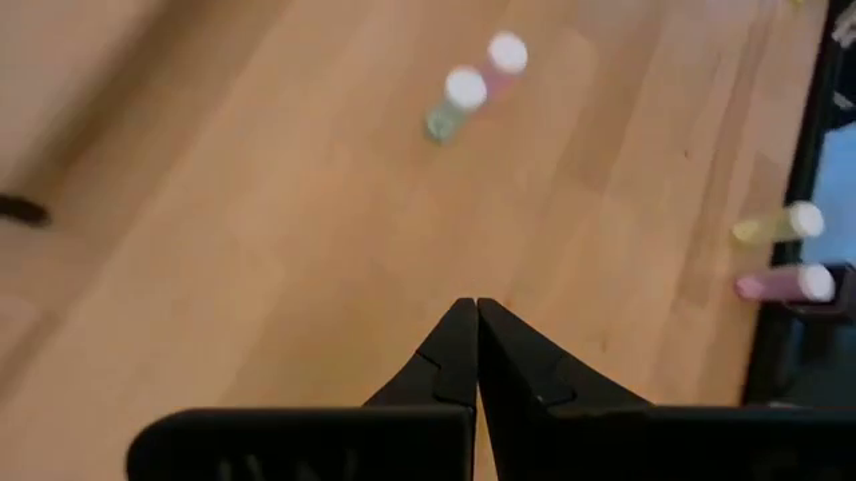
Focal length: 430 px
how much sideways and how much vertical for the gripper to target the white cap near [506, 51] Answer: To point right at the white cap near [506, 51], I need to shift 38 mm to the right and 79 mm up.
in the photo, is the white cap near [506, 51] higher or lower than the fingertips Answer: The white cap near [506, 51] is higher in the photo.
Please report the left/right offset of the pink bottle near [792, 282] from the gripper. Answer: Lining my fingers up with the pink bottle near [792, 282] takes a sideways move of 276 mm to the right.
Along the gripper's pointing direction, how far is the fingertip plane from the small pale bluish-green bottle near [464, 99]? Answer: In the gripper's forward direction, the gap from the tips to the small pale bluish-green bottle near [464, 99] measures 187 mm.
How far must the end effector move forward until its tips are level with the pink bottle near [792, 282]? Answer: In the pointing direction, the distance still to close between the jaws and the pink bottle near [792, 282] is 214 mm.
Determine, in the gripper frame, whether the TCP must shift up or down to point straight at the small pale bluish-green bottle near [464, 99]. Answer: For pointing at the small pale bluish-green bottle near [464, 99], the required vertical shift in the gripper's own frame is up.
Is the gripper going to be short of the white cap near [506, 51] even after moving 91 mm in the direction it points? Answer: Yes.
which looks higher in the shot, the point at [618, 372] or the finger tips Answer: In the shot, the finger tips appear higher than the point at [618, 372].
